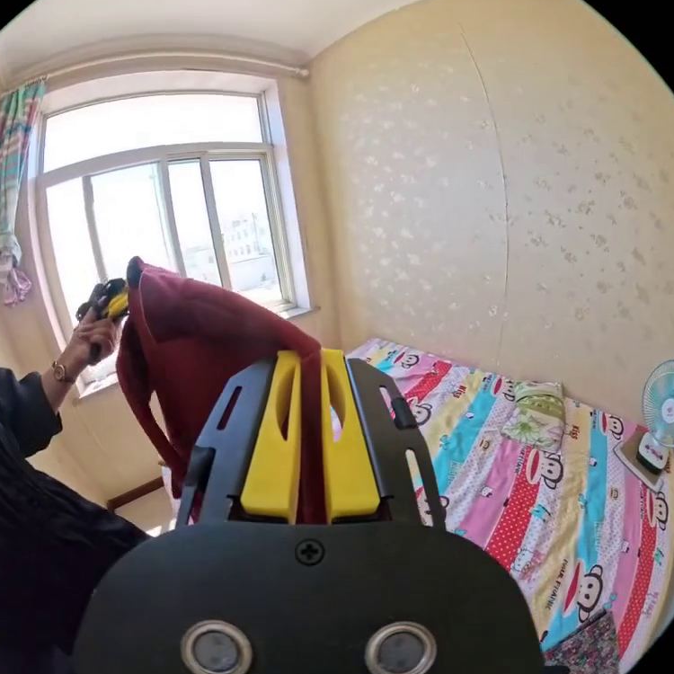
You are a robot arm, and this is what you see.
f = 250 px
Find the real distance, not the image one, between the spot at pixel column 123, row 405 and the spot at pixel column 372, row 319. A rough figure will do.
around 175 centimeters
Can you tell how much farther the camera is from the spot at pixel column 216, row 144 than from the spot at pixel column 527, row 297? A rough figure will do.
around 28 centimeters
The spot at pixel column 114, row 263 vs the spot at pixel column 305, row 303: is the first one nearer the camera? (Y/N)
Y
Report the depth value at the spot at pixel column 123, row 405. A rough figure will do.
around 110 centimeters
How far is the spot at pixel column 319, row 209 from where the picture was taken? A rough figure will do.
around 175 centimeters
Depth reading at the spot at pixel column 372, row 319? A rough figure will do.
around 182 centimeters
